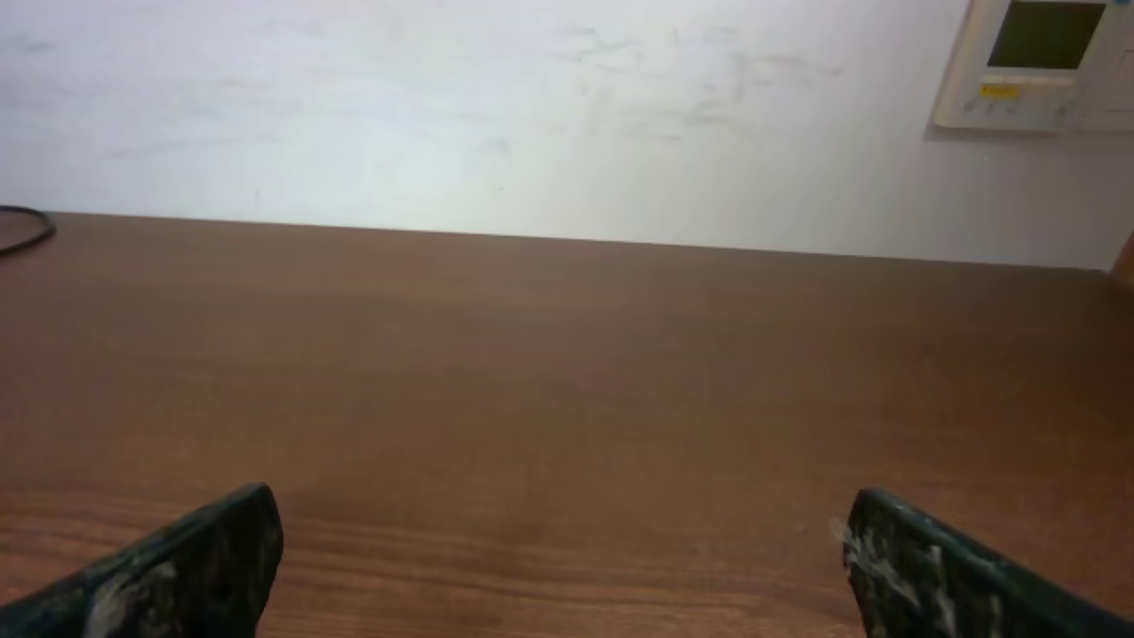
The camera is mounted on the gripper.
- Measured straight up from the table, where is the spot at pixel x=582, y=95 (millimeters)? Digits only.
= 154
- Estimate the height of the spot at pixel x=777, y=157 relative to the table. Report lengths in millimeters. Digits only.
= 103
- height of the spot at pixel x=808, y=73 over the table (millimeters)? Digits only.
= 185
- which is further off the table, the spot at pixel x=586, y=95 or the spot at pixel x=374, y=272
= spot at pixel x=586, y=95
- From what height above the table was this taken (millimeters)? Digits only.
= 251
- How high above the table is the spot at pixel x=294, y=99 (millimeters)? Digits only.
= 139
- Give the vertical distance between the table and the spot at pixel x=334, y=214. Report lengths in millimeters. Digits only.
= 18
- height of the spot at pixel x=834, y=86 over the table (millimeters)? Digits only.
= 174
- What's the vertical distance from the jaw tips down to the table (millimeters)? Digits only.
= 173
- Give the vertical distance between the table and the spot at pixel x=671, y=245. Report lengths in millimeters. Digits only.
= 0
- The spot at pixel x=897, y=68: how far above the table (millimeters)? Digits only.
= 193
